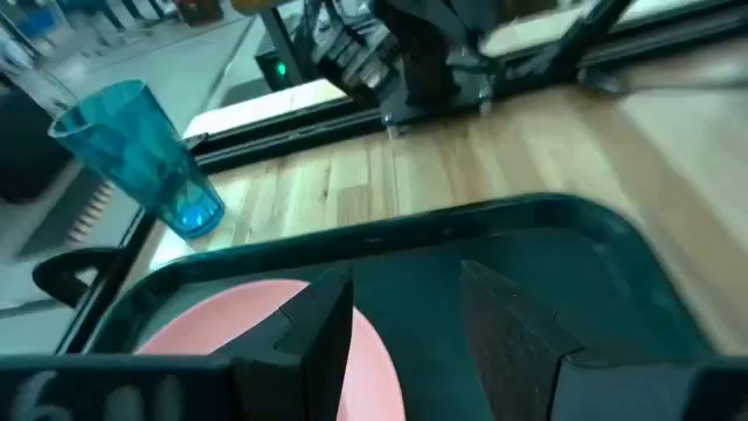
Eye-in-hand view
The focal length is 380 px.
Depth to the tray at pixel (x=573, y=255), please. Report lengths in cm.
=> I'd estimate 29.1 centimetres.
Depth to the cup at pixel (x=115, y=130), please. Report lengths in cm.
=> I'd estimate 32.6 centimetres.
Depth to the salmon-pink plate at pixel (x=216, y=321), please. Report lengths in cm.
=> I'd estimate 31.8 centimetres.
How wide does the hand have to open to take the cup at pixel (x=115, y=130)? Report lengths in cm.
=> Approximately 7.5 centimetres.
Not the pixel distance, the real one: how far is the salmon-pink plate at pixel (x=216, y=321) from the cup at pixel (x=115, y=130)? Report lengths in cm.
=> Just about 18.8 centimetres.
